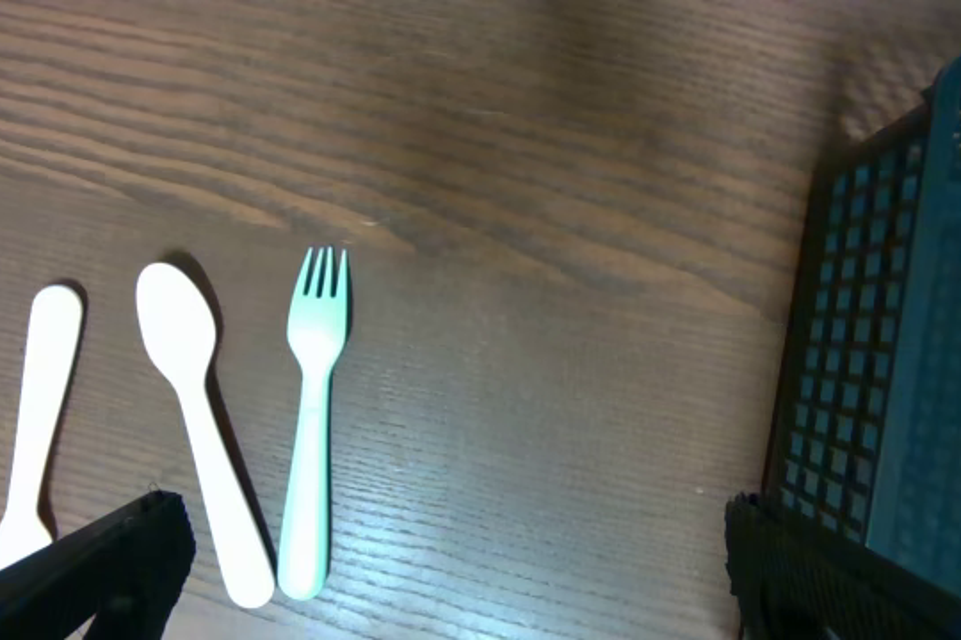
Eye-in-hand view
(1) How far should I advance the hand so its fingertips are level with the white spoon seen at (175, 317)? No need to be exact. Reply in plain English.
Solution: About 16 centimetres.
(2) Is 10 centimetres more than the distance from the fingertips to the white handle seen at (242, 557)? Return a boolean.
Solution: false
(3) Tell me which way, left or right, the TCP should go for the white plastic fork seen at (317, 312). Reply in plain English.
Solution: Left, I think.
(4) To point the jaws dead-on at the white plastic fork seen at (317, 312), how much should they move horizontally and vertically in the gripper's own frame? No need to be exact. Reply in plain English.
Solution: In the gripper frame, pointing the fingers straight at the white plastic fork seen at (317, 312) calls for a shift of 6 centimetres left and 4 centimetres down.
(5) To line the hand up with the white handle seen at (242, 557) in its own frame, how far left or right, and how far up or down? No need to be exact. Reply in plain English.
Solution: The alignment correction needed for the white handle seen at (242, 557) in the end effector's frame is 9 centimetres left and 14 centimetres down.
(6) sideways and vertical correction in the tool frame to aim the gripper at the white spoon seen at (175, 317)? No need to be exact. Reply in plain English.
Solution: To center the white spoon seen at (175, 317) on the tool axis, the gripper moves 12 centimetres left and 4 centimetres down.
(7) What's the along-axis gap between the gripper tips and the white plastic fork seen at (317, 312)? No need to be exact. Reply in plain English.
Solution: The white plastic fork seen at (317, 312) is 16 centimetres ahead.
